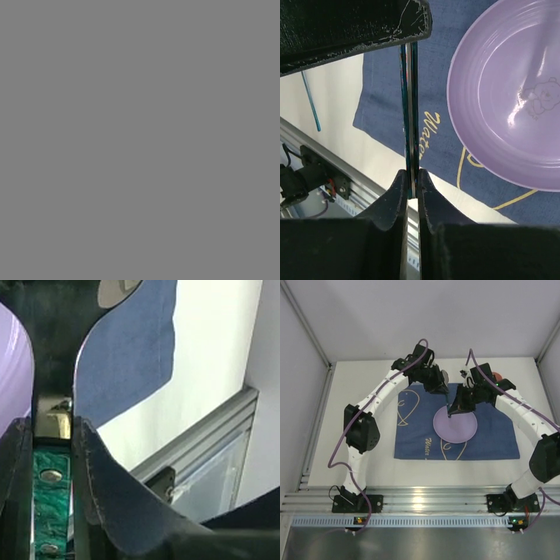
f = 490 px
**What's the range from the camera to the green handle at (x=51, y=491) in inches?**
5.6 in

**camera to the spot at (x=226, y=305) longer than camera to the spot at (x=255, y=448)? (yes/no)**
No

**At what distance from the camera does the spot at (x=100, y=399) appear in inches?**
18.8 in

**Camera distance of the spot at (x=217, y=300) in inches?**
22.8 in

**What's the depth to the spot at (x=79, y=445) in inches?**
4.5 in

